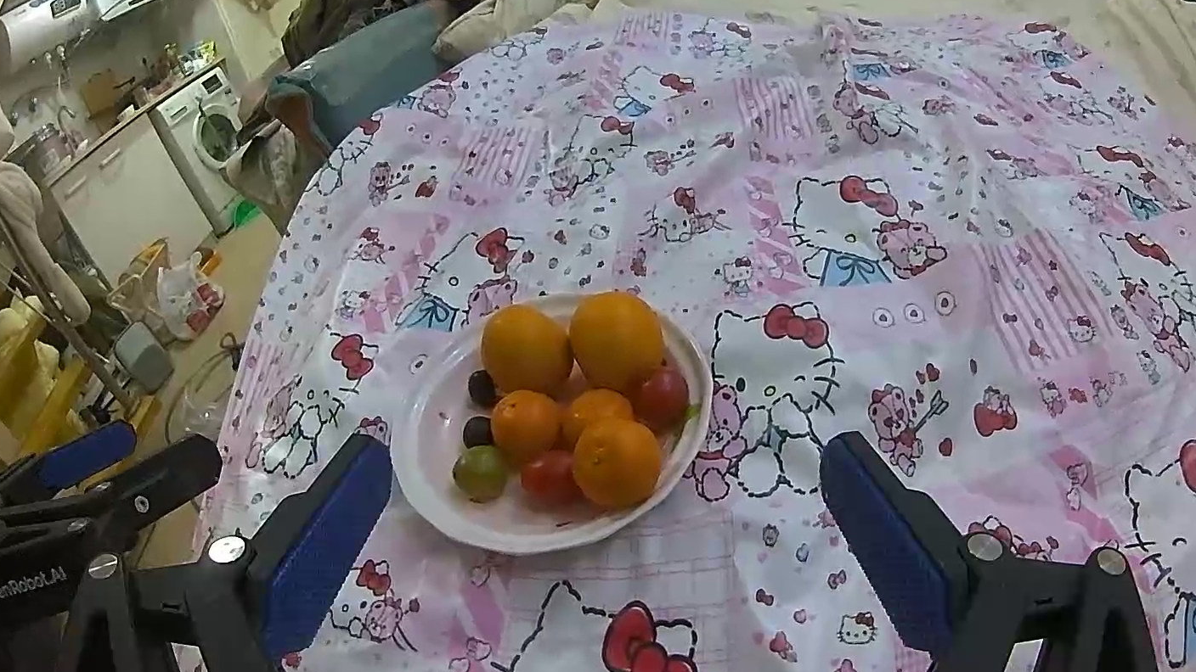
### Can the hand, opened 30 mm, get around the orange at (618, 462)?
no

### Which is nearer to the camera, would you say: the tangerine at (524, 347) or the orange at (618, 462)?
the orange

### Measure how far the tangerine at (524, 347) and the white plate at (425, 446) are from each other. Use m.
about 0.091 m

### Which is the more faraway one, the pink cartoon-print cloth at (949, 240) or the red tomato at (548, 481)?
the pink cartoon-print cloth

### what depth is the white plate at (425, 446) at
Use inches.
about 12.1 in

